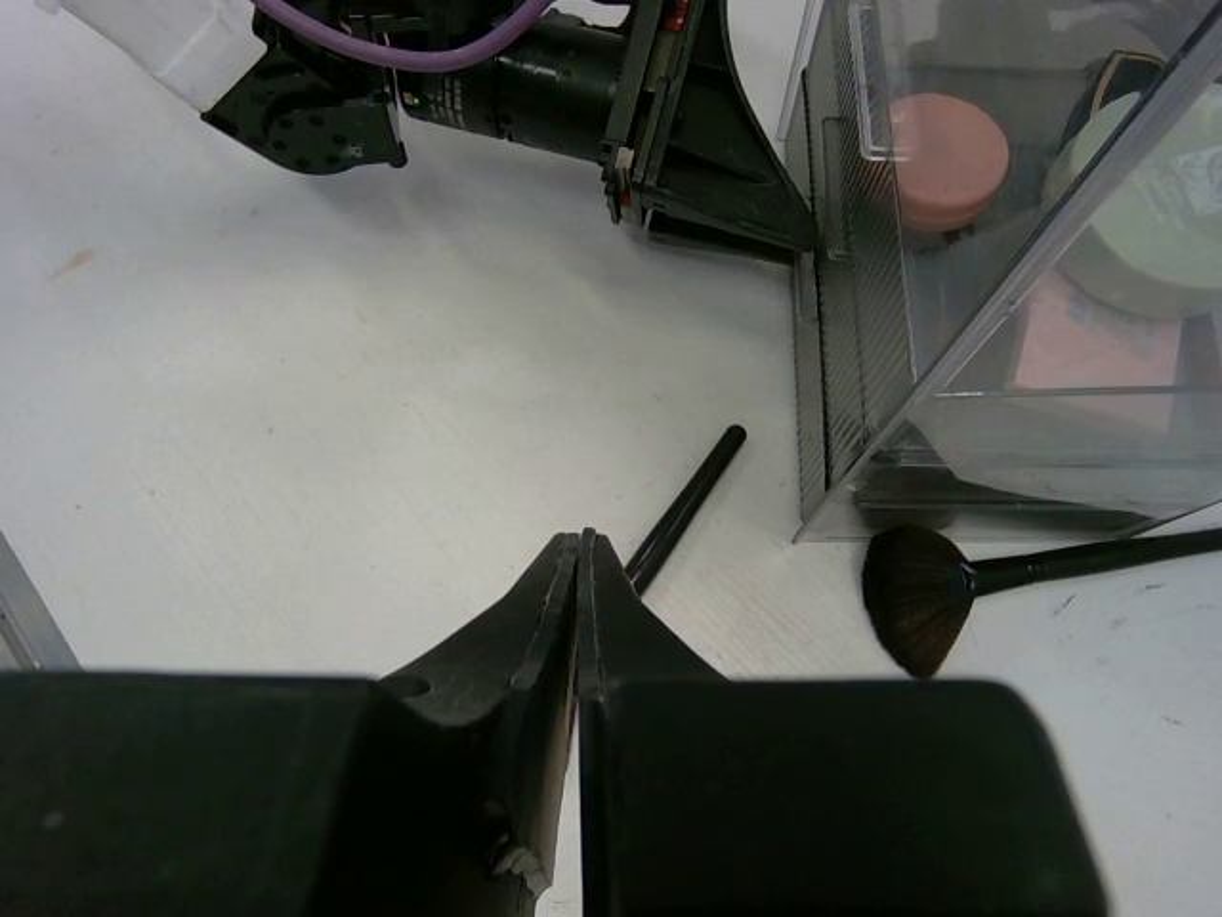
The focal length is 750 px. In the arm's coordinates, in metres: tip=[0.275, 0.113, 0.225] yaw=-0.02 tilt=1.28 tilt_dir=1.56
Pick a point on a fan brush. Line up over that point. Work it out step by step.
Fan brush: at (917, 593)
Where the gripper would land: (603, 682)
Error right in the picture ≈ 0.143 m
Error up in the picture ≈ 0.038 m
Picture right, in the arm's axes = (cos(yaw), sin(yaw)) = (cos(-0.02), sin(-0.02)) = (1.000, -0.020)
Picture up, in the arm's axes = (-sin(yaw), cos(yaw)) = (0.020, 1.000)
Move = error right × picture right + error up × picture up = 0.143 × (1.000, -0.020) + 0.038 × (0.020, 1.000) = (0.144, 0.035) m
New position = tip + move = (0.275, 0.113) + (0.144, 0.035) = (0.419, 0.148) m
Distance to move = √(0.144² + 0.035²) = 0.148 m
Lined up already (within 0.02 m)? 0.148 ≥ 0.02, so no
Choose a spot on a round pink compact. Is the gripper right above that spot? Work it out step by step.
Round pink compact: at (949, 153)
Where the gripper would land: (603, 682)
Error right in the picture ≈ 0.131 m
Error up in the picture ≈ 0.176 m
Picture right, in the arm's axes = (cos(yaw), sin(yaw)) = (cos(-0.02), sin(-0.02)) = (1.000, -0.020)
Picture up, in the arm's axes = (-sin(yaw), cos(yaw)) = (0.020, 1.000)
Move = error right × picture right + error up × picture up = 0.131 × (1.000, -0.020) + 0.176 × (0.020, 1.000) = (0.135, 0.173) m
New position = tip + move = (0.275, 0.113) + (0.135, 0.173) = (0.410, 0.286) m
Distance to move = √(0.135² + 0.173²) = 0.219 m
Lined up (within 0.02 m)? 0.219 ≥ 0.02, so no
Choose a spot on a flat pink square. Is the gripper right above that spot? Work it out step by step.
Flat pink square: at (1098, 354)
Where the gripper would land: (603, 682)
Error right in the picture ≈ 0.169 m
Error up in the picture ≈ 0.091 m
Picture right, in the arm's axes = (cos(yaw), sin(yaw)) = (cos(-0.02), sin(-0.02)) = (1.000, -0.020)
Picture up, in the arm's axes = (-sin(yaw), cos(yaw)) = (0.020, 1.000)
Move = error right × picture right + error up × picture up = 0.169 × (1.000, -0.020) + 0.091 × (0.020, 1.000) = (0.171, 0.088) m
New position = tip + move = (0.275, 0.113) + (0.171, 0.088) = (0.446, 0.201) m
Distance to move = √(0.171² + 0.088²) = 0.192 m
Lined up (within 0.02 m)? 0.192 ≥ 0.02, so no
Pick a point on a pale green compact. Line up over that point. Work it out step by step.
Pale green compact: at (1146, 211)
Where the gripper would land: (603, 682)
Error right in the picture ≈ 0.177 m
Error up in the picture ≈ 0.129 m
Picture right, in the arm's axes = (cos(yaw), sin(yaw)) = (cos(-0.02), sin(-0.02)) = (1.000, -0.020)
Picture up, in the arm's axes = (-sin(yaw), cos(yaw)) = (0.020, 1.000)
Move = error right × picture right + error up × picture up = 0.177 × (1.000, -0.020) + 0.129 × (0.020, 1.000) = (0.180, 0.125) m
New position = tip + move = (0.275, 0.113) + (0.180, 0.125) = (0.455, 0.238) m
Distance to move = √(0.180² + 0.125²) = 0.219 m
Lined up already (within 0.02 m)? 0.219 ≥ 0.02, so no
